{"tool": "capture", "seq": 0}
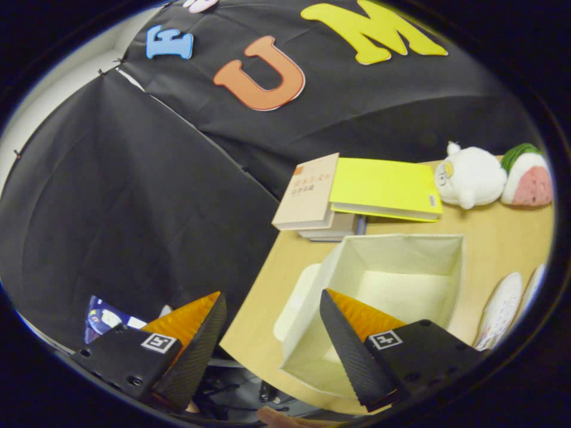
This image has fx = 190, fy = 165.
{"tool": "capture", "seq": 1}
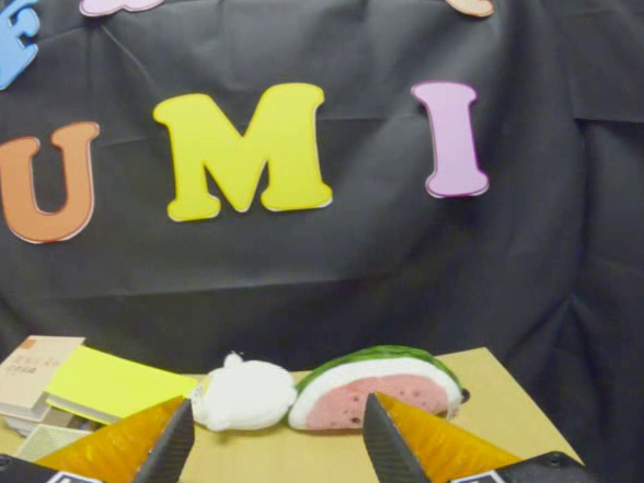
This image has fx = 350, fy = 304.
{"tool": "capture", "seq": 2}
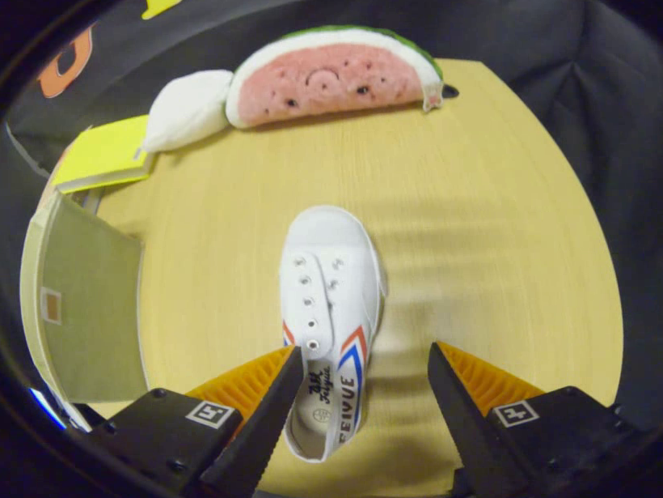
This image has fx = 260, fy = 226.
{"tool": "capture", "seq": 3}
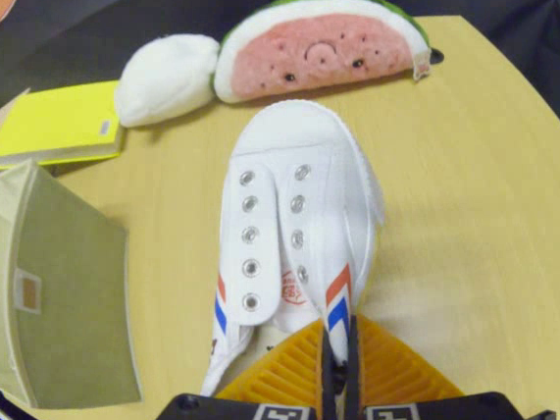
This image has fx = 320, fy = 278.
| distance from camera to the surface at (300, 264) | 13.6 cm. |
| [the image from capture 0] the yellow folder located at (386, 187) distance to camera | 38.7 cm. |
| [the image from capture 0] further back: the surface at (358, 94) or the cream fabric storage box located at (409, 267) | The surface at (358, 94). |
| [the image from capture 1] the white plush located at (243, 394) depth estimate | 47.5 cm. |
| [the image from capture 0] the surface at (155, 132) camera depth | 57.2 cm. |
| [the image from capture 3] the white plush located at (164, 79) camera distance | 32.7 cm. |
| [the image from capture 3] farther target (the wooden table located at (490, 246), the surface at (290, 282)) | The wooden table located at (490, 246). |
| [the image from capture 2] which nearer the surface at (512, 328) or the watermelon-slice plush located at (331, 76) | The surface at (512, 328). |
